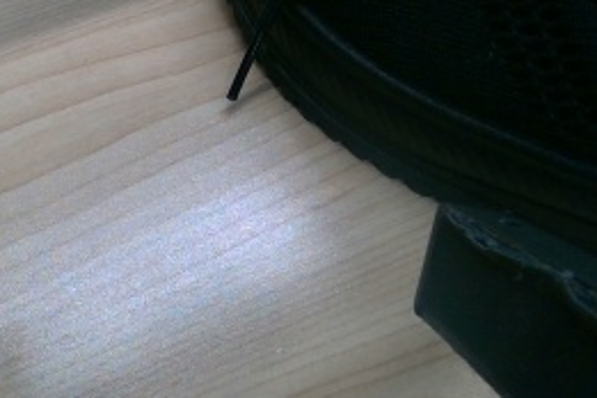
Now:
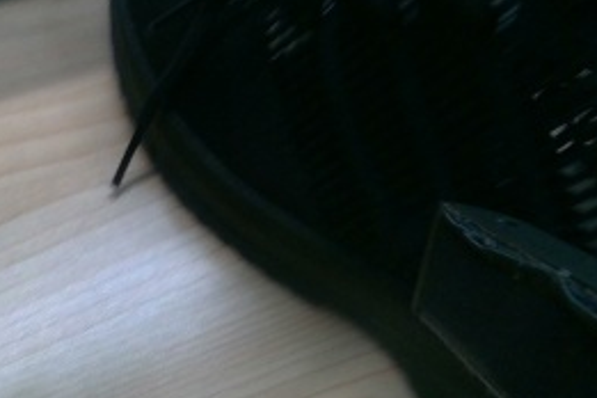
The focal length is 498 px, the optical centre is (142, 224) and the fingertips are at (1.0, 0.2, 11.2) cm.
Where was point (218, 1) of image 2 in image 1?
out of view
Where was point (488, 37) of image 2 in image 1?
out of view
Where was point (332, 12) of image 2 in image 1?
out of view
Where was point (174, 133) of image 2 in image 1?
[304, 30]
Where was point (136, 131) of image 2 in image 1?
[255, 36]
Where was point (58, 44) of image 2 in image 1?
out of view
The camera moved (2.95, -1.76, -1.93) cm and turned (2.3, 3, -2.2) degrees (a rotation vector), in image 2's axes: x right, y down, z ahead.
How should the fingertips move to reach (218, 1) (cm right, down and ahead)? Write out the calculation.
Match in image 1: out of view, so can't triangulate
Depth by eye ≈ 15.4 cm
Right of the camera = (x − centre x) × depth ÷ focal length = (218 − 142) × 15.4 ÷ 498 = 2.4 cm
Down from the camera = (y − centre y) × depth ÷ focal length = (1 − 224) × 15.4 ÷ 498 = -6.9 cm
Offset = (right, down, depth) − fingertips = (2.4, -6.9, 15.4) − (1.0, 0.2, 11.2) = (1.4, -7.1, 4.2) cm
Between the fingers? no
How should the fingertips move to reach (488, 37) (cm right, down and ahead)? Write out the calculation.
Match in image 1: out of view, so can't triangulate
Depth by eye ≈ 11.8 cm
Right of the camera = (x − centre x) × depth ÷ focal length = (488 − 142) × 11.8 ÷ 498 = 8.2 cm
Down from the camera = (y − centre y) × depth ÷ focal length = (37 − 224) × 11.8 ÷ 498 = -4.4 cm
Offset = (right, down, depth) − fingertips = (8.2, -4.4, 11.8) − (1.0, 0.2, 11.2) = (7.2, -4.6, 0.6) cm
Between the fingers? no
